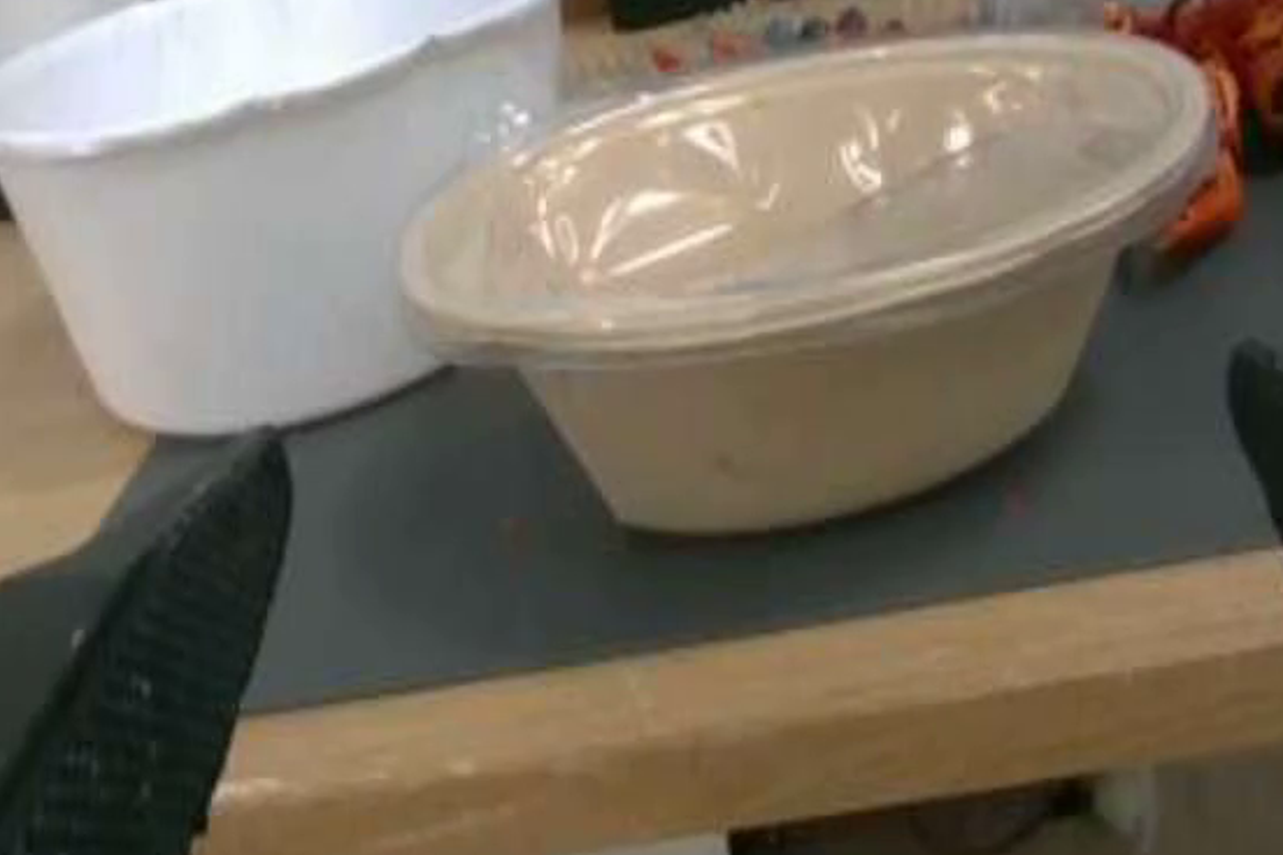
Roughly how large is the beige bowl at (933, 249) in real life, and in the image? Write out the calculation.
Real size ≈ 15.7 cm
Edges: (526, 371), (1205, 168)
Size in the image = √((1205 - 526)² + (371 - 168)²) = 709 px
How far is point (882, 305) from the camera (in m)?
0.23
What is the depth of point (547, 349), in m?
0.24
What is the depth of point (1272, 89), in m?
0.40
